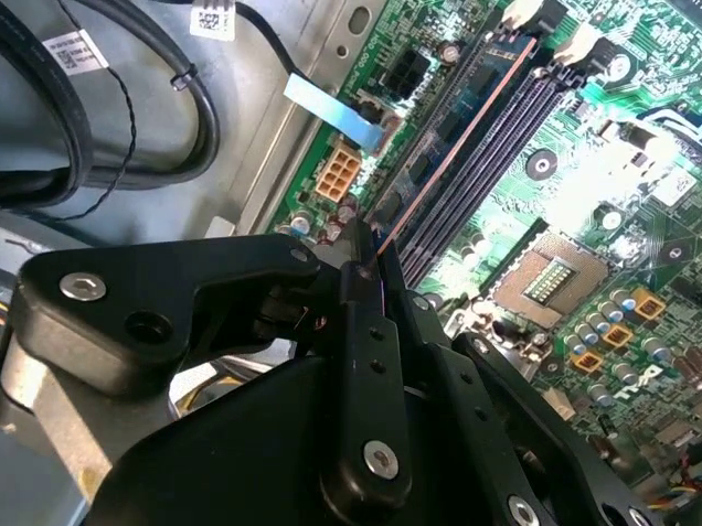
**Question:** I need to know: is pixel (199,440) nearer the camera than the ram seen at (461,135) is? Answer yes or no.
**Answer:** yes

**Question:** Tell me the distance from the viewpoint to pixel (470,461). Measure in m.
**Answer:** The depth is 0.070 meters.

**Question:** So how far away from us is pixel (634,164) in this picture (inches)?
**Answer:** I'd estimate 6.5 inches.

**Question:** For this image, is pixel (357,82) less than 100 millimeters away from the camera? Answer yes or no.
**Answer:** no

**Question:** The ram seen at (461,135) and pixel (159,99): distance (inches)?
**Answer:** ~4.6 inches

